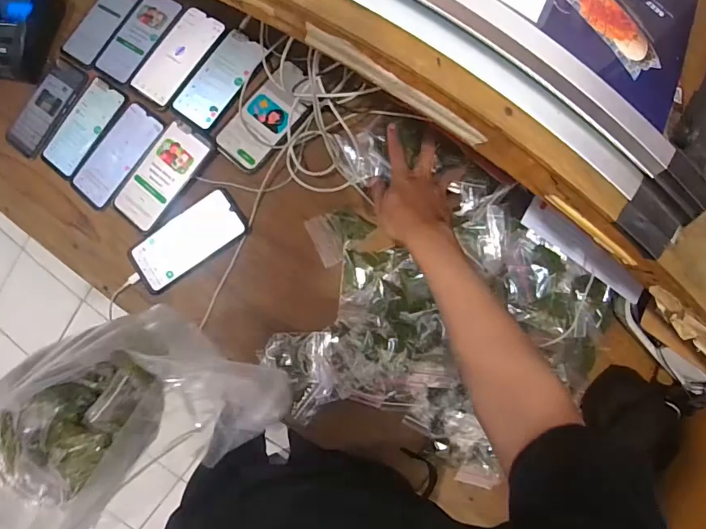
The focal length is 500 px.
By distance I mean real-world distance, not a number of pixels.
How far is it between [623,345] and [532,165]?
560mm

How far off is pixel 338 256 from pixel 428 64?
413mm

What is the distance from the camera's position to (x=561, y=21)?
29.9 centimetres

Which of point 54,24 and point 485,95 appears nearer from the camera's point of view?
point 485,95

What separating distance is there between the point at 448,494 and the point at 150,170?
2.187 feet

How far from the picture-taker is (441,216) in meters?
0.578

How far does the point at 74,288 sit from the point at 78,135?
1003 mm

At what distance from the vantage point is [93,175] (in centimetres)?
66.4

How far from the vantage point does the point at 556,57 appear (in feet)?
0.933

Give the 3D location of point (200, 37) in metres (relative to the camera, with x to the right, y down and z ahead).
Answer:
(-0.219, -0.345, 0.668)

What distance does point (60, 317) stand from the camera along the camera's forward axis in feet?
4.845

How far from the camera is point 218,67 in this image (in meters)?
0.674

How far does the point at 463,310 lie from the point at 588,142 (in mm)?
218

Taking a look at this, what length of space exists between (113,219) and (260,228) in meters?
0.227

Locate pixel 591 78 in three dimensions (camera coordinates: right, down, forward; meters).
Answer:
(0.163, -0.119, 0.285)

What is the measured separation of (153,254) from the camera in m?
2.446

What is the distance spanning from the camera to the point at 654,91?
1.021 feet

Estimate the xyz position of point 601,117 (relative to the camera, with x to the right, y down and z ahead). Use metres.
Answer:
(0.170, -0.094, 0.291)

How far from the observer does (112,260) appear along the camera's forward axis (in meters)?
0.672

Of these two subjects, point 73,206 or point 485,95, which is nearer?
point 485,95
